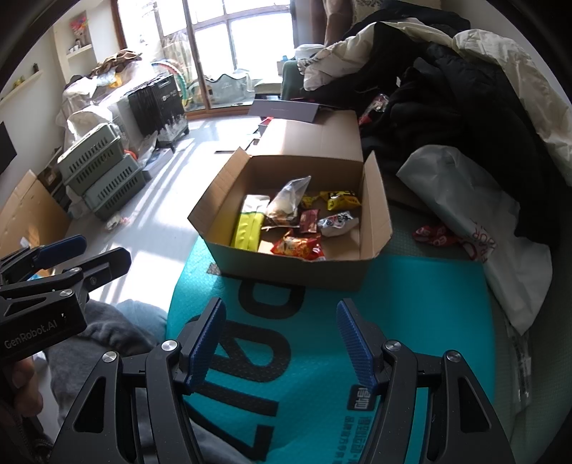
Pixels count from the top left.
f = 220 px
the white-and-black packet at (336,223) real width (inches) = 1.5
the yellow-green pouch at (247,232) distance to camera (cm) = 38.7
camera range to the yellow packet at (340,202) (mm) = 393
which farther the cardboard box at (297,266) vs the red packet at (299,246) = red packet
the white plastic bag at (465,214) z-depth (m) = 0.301
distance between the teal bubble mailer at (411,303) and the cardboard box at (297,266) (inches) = 7.6
